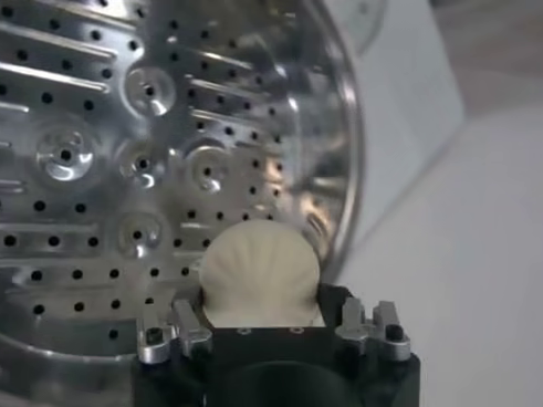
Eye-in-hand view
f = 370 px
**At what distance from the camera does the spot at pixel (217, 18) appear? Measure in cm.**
28.1 centimetres.

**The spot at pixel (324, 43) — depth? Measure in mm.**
264 millimetres.

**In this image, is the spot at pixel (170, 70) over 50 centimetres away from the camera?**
No.

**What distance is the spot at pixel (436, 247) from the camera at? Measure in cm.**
53.0 centimetres.

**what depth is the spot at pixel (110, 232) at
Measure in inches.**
9.9 inches.

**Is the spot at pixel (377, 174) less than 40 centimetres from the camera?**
No.

